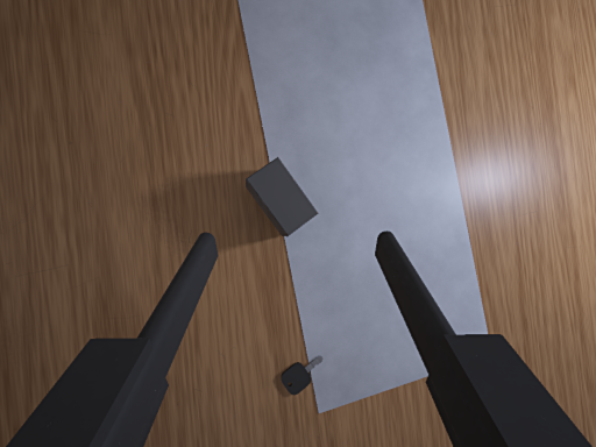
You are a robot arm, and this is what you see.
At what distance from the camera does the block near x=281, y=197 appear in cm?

approx. 22.9cm

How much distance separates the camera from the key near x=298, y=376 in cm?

approx. 26.6cm

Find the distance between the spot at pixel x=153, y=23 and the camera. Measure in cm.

approx. 25.7cm

